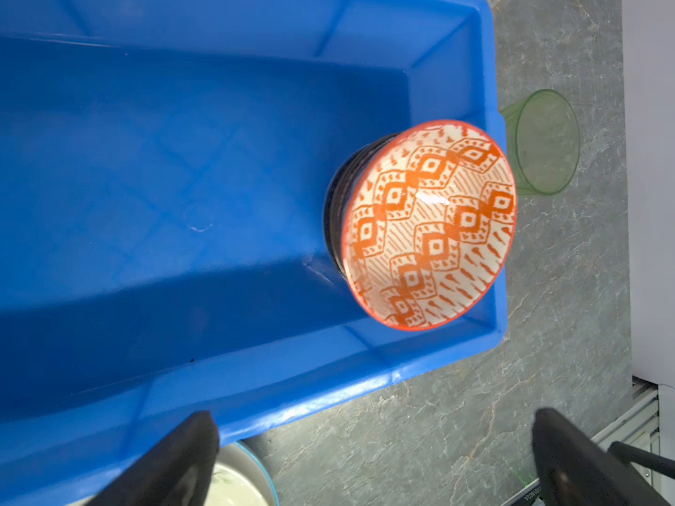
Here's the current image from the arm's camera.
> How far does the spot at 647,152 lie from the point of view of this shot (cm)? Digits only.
41.7
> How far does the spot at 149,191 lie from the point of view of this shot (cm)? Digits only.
24.2
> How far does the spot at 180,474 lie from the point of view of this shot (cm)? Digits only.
8.5
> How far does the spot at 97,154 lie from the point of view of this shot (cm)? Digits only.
23.0
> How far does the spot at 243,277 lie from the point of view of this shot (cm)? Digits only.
26.7
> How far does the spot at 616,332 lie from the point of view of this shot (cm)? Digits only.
45.6
